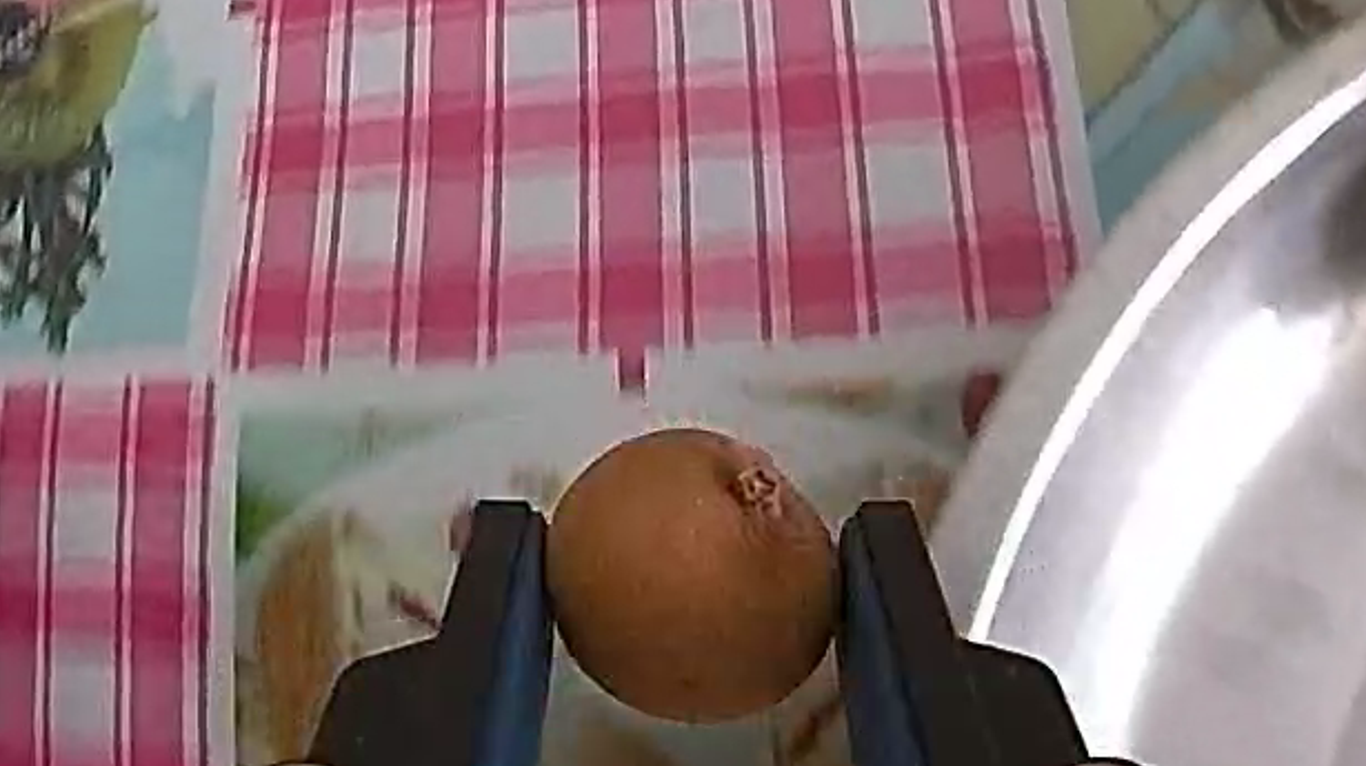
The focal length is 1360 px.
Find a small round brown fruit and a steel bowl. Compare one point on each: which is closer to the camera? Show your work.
Small round brown fruit: pixel (689, 567), depth ≈ 10.9 cm
Steel bowl: pixel (1331, 536), depth ≈ 16.1 cm
Comparison: 10.9 < 16.1
Closer: small round brown fruit
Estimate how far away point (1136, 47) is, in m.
0.192
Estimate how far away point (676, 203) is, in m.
0.194
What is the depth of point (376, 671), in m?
0.095
